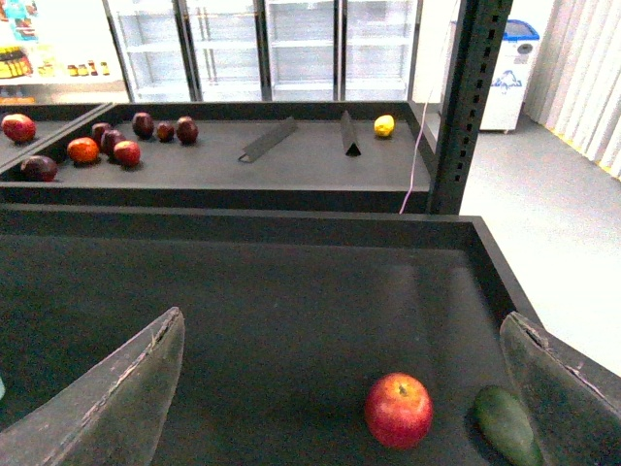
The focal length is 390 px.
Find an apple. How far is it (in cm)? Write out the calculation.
Location: (397, 411)
Opposite edges: (373, 436), (423, 386)
Apparent size = √((423 - 373)² + (436 - 386)²) = 71 px
True size ≈ 8.5 cm
Distance from the camera = focal length × true size / apparent size = 390 × 8.5 / 71 = 46.7 cm
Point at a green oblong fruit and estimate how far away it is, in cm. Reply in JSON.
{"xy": [507, 425], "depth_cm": 44.4}
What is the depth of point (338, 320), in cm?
64.7
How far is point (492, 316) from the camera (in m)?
0.65
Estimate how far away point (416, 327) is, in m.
0.63
